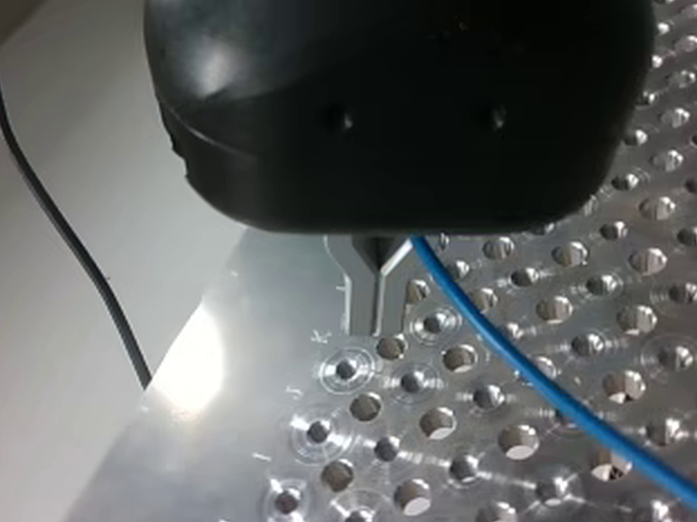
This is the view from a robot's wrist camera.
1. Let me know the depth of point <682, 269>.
approximately 18.3 centimeters
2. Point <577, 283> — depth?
approximately 19.0 centimeters
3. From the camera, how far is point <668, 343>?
approximately 17.0 centimeters
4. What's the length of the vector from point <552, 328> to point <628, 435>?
approximately 3.5 centimeters
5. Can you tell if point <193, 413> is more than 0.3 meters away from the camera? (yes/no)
no
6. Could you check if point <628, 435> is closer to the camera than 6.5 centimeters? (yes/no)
no
